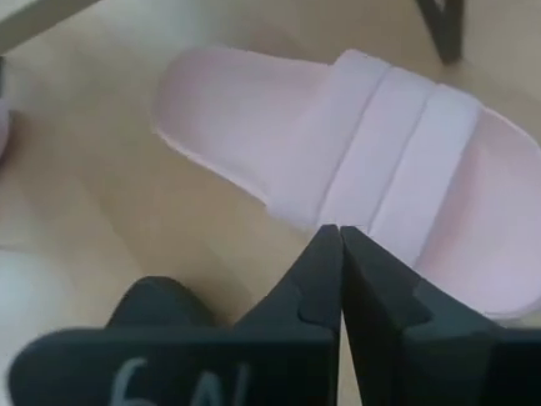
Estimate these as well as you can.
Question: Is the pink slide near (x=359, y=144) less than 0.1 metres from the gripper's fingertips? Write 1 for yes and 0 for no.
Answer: 1

